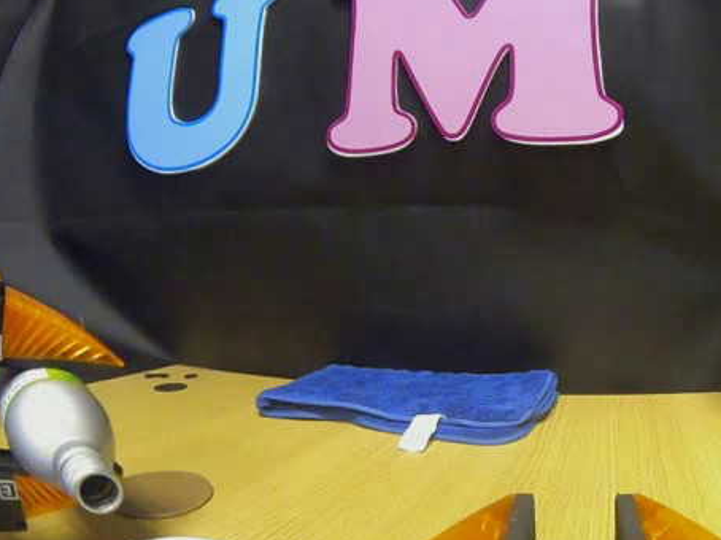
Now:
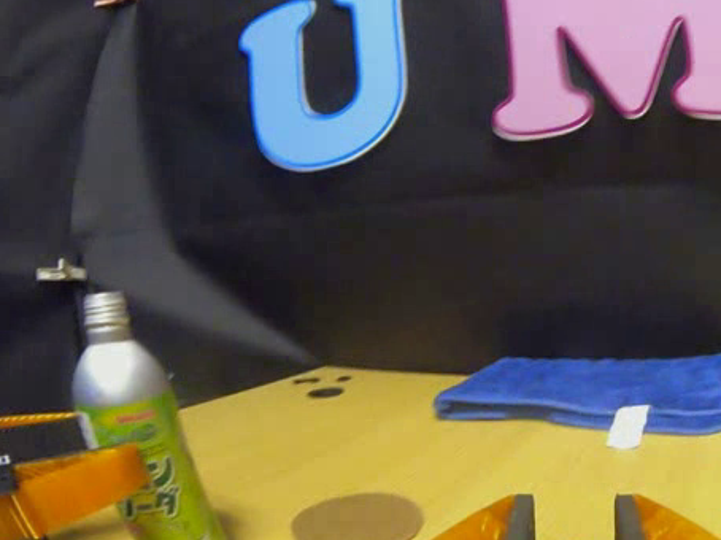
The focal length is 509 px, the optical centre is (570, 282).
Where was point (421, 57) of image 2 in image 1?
[274, 73]
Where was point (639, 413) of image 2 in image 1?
[431, 421]
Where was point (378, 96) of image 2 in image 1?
[233, 106]
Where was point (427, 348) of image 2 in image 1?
[265, 351]
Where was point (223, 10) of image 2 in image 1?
[118, 12]
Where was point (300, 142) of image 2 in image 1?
[163, 145]
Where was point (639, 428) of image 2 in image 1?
[428, 434]
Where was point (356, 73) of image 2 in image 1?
[218, 84]
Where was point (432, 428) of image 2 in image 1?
[251, 424]
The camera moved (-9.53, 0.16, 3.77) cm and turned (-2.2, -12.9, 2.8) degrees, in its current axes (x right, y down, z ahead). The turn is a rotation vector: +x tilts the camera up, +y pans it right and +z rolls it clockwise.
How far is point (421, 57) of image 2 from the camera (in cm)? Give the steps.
Same point in image 1: (274, 73)
Lens distortion: too large to triangulate
Depth ≈ 61.5 cm
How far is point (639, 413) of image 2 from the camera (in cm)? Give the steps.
Same point in image 1: (431, 421)
Lens distortion: too large to triangulate
Depth ≈ 52.1 cm
